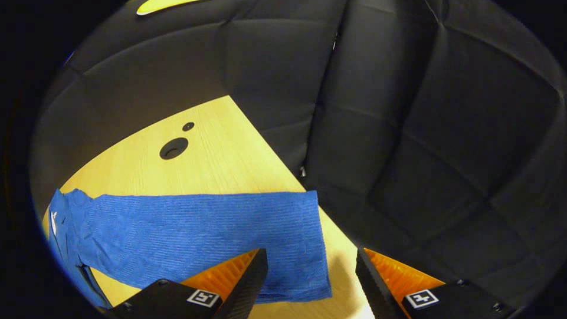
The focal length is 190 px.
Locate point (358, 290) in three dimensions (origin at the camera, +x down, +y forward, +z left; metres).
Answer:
(0.128, 0.115, -0.060)

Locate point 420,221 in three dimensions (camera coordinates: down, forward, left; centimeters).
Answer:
(18.9, 39.1, -37.1)

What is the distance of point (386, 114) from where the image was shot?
1.363 feet

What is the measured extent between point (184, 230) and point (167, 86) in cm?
33.6

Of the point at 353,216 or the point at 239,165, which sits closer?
the point at 239,165

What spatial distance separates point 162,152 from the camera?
0.870 ft

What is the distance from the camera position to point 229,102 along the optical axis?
382 mm

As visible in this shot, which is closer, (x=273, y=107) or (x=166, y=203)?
(x=166, y=203)

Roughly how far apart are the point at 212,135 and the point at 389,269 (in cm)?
29.7

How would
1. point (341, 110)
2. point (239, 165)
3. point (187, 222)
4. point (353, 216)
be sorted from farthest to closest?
point (353, 216)
point (341, 110)
point (239, 165)
point (187, 222)

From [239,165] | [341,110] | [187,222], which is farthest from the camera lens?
[341,110]

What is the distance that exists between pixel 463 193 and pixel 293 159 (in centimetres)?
55.6

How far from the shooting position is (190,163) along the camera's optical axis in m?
0.24

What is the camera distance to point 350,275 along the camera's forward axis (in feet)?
0.42

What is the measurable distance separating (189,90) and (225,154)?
23.9cm

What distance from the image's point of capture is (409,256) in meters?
0.43

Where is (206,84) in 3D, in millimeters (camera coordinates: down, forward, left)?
(-193, 371, 177)

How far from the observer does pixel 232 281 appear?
0.09 meters

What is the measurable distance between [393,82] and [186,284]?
52.1 centimetres

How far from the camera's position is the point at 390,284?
0.224ft

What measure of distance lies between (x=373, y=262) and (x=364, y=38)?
0.53 m

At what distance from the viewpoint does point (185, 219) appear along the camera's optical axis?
173 mm

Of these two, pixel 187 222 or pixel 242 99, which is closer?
pixel 187 222
